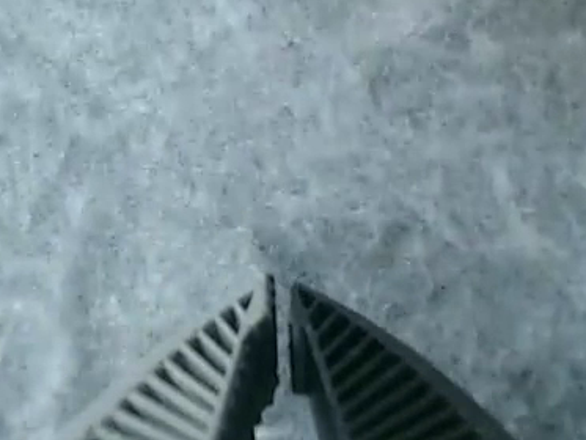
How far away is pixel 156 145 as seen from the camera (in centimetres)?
17.1

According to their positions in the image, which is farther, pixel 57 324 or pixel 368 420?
pixel 57 324

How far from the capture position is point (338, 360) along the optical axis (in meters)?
0.11

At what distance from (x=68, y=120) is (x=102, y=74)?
0.01 m

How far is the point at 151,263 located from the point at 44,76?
0.182ft

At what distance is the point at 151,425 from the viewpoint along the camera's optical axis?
0.312 ft

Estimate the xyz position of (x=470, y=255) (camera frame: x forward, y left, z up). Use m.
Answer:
(0.154, -0.039, -0.008)

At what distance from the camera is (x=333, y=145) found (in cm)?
16.5

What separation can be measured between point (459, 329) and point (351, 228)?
0.03 metres

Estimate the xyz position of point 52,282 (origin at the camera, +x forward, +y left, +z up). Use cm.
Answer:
(16.6, 5.4, -1.4)

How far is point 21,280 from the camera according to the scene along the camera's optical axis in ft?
0.55

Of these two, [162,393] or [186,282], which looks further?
[186,282]

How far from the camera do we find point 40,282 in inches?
6.54

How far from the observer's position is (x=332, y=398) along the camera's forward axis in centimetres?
9.9

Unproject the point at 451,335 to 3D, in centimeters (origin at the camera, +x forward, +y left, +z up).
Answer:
(15.1, -3.4, -2.5)

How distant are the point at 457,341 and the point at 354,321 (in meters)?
0.04

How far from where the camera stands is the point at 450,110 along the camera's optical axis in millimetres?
163

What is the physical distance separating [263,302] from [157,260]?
0.05 meters

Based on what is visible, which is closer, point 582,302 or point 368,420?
point 368,420

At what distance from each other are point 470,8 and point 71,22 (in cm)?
9.8

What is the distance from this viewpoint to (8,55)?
0.18 meters
